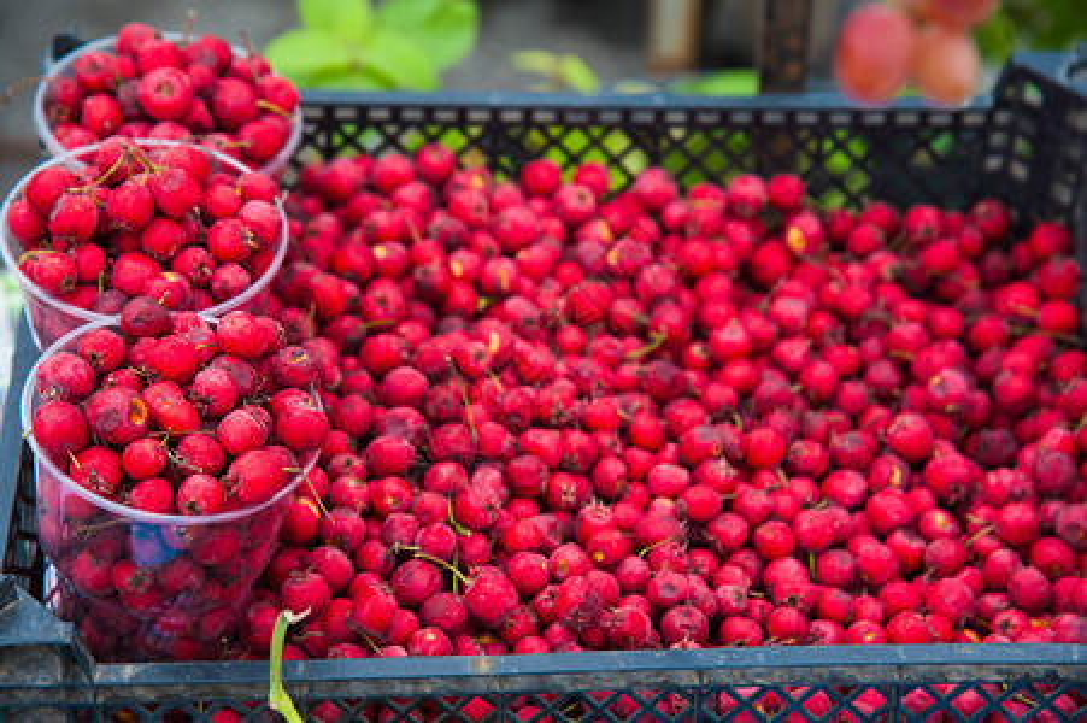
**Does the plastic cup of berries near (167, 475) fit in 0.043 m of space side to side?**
No

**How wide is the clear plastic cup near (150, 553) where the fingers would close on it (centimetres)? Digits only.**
9.2

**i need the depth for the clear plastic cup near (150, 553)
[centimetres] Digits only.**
55.2

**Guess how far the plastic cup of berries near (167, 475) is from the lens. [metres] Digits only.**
0.559

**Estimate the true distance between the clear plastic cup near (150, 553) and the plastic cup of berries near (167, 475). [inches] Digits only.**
1.0

